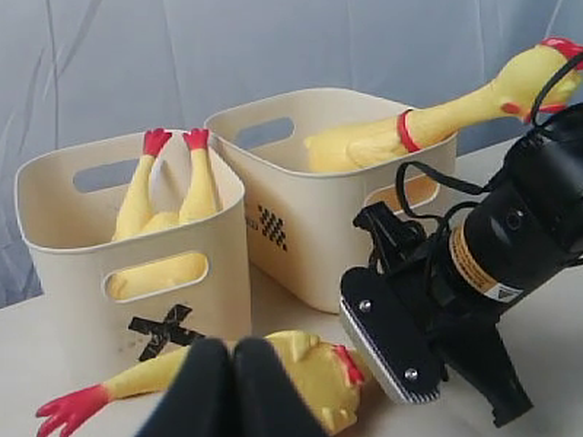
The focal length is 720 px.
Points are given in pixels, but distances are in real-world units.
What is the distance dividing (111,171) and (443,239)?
1.464 feet

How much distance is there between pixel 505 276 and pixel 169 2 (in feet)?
1.895

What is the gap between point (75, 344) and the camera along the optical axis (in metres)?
0.548

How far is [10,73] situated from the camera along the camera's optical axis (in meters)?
0.771

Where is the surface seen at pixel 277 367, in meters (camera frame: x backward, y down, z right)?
(-0.105, 0.022, -0.002)

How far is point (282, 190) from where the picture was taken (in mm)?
598

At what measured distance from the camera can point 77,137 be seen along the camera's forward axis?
83.7 centimetres

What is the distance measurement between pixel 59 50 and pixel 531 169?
1.921 ft

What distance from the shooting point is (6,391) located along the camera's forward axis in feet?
1.933

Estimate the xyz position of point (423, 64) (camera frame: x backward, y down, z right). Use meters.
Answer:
(-1.055, -0.223, 0.189)

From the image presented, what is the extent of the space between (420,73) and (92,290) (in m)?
0.689

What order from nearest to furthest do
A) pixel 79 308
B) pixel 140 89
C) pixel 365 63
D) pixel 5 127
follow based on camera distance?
pixel 79 308
pixel 5 127
pixel 140 89
pixel 365 63

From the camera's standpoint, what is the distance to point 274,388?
0.098m

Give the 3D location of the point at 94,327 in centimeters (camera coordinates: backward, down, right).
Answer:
(-53.1, 8.2, -14.8)

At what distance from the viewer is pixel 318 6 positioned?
0.933 meters

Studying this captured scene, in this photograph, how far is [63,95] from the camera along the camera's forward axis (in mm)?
808

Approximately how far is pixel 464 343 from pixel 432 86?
0.710m

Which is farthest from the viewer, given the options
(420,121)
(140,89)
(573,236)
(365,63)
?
(365,63)

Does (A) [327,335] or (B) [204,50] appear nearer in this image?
(A) [327,335]

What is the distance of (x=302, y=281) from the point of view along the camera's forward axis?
64.2 cm

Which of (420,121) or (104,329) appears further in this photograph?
(420,121)

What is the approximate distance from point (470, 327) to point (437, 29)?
2.314 ft

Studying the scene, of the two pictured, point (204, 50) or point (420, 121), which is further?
point (204, 50)
